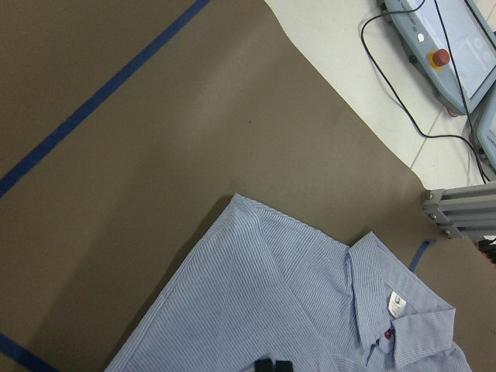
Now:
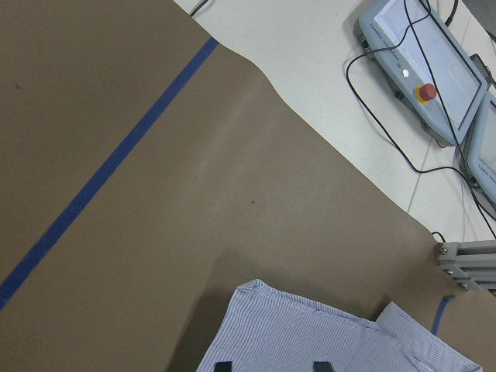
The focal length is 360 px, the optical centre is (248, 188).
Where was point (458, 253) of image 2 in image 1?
[442, 198]
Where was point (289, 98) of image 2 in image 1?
[302, 49]
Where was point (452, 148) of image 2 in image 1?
[464, 118]
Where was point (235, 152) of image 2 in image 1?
[238, 78]
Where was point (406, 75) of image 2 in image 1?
[421, 40]
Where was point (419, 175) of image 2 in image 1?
[425, 139]
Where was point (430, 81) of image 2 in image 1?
[445, 47]
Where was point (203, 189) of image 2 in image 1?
[206, 105]
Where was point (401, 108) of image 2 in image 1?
[414, 73]
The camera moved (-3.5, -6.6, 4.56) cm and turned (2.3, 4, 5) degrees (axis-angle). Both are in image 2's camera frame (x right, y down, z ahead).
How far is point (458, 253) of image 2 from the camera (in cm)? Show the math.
Same point in image 1: (442, 198)
Lens distortion: small
With the camera's turn undone = (442, 198) rotated by (-2.3, -4, -5) degrees = (412, 197)
Disparity in y = 197 - 253 = -56 px
Pixels from centre = 197 - 188 = 9 px
Depth = (focal length * move down - pixels from centre * move ahead) / disparity = (360 * (-6.6) - 9 * 4.56) / (-56) = (-2376 - 41.04) / (-56) = -2417.04 / (-56) = 43.2 cm
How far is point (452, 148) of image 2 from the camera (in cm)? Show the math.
Same point in image 1: (464, 118)
Lens distortion: small
With the camera's turn undone = (464, 118) rotated by (-2.3, -4, -5) degrees = (424, 119)
Disparity in y = 119 - 148 = -29 px
Pixels from centre = 119 - 188 = -69 px
Depth = (focal length * move down - pixels from centre * move ahead) / disparity = (360 * (-6.6) - (-69) * 4.56) / (-29) = (-2376 - (-314.64)) / (-29) = -2061.36 / (-29) = 71.1 cm
